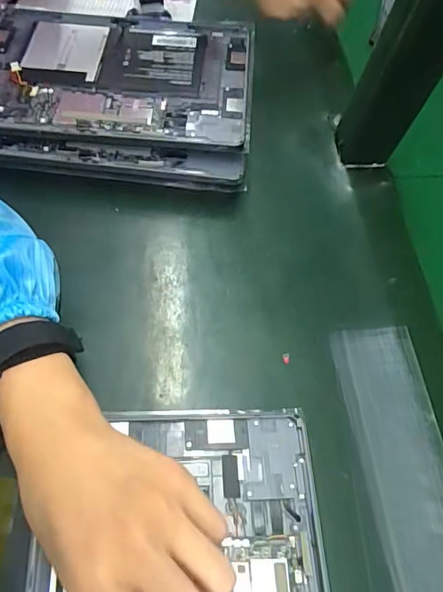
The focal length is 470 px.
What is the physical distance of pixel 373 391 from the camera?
351mm

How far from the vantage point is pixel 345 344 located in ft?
1.201

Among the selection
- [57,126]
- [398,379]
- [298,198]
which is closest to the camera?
[398,379]

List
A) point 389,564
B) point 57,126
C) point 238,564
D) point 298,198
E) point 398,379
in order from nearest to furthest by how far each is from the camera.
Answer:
1. point 238,564
2. point 389,564
3. point 398,379
4. point 57,126
5. point 298,198

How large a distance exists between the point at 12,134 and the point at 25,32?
143 millimetres

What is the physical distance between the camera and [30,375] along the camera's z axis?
27.1cm

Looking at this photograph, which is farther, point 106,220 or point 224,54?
point 224,54

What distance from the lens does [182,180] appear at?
0.403 meters

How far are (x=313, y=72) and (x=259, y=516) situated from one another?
0.475 metres

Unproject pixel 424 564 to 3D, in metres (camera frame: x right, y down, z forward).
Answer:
(0.125, 0.166, 0.305)

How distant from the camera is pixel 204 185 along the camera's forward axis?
403 millimetres

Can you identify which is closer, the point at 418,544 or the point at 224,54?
the point at 418,544

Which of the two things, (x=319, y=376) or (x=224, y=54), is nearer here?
(x=319, y=376)

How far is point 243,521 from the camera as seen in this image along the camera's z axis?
280mm

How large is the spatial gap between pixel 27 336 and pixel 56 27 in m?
0.359

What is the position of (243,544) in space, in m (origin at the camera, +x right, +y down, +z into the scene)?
(0.012, 0.142, 0.274)

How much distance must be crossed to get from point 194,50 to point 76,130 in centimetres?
15.1

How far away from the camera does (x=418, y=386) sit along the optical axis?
358 millimetres

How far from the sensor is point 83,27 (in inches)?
18.56

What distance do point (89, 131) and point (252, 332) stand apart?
0.727 ft

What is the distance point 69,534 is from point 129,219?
0.261 m

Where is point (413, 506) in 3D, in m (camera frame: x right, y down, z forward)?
(0.124, 0.136, 0.318)

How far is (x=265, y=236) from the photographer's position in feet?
1.393
